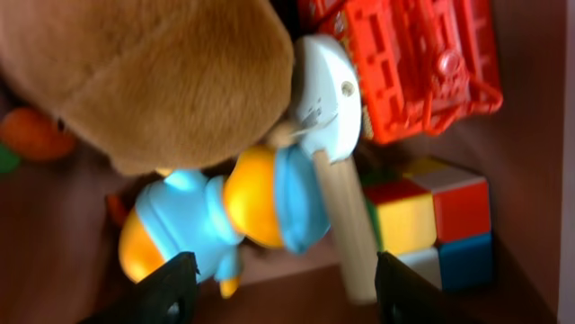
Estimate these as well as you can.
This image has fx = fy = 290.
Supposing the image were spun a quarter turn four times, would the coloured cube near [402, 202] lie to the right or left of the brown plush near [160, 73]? Right
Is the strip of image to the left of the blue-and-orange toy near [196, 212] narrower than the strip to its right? Yes
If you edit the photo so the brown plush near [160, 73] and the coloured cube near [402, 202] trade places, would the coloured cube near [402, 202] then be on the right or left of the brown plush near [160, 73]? Left
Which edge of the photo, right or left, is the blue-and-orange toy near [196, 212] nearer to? Left
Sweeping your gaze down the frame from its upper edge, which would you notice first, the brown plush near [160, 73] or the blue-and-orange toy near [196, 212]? The brown plush
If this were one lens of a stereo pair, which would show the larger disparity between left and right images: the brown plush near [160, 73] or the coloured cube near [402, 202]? The brown plush
